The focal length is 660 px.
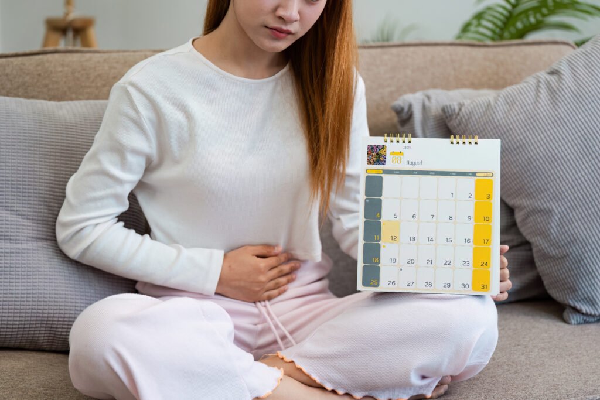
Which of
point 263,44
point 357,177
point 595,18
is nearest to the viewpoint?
point 263,44

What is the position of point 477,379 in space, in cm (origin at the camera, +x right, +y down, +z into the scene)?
(28, 28, 104)

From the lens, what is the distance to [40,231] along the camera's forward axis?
1.10 m

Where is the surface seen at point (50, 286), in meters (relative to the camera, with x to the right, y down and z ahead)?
(-0.41, 0.14, 1.08)

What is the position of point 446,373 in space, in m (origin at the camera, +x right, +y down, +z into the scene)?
(0.21, 0.25, 0.96)

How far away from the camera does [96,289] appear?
3.69ft

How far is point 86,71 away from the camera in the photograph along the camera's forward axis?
1.38 m

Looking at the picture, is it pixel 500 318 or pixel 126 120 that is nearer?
pixel 126 120

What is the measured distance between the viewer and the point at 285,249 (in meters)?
1.19

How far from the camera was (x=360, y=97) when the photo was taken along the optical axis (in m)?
1.20

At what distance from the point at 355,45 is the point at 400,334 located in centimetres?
51

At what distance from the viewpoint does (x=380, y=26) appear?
2.77m

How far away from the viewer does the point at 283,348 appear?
1098mm

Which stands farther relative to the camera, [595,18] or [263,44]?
[595,18]

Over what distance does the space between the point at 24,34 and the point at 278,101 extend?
2.48m

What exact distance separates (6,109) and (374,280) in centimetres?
70

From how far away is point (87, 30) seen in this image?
8.63 feet

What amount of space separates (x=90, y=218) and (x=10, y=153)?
0.64 feet

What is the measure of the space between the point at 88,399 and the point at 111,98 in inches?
18.6

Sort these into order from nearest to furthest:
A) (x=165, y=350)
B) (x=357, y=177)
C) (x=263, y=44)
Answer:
(x=165, y=350), (x=263, y=44), (x=357, y=177)

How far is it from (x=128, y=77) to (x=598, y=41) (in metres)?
0.93

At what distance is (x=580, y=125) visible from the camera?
1.25 metres

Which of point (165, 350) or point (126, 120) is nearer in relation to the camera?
point (165, 350)
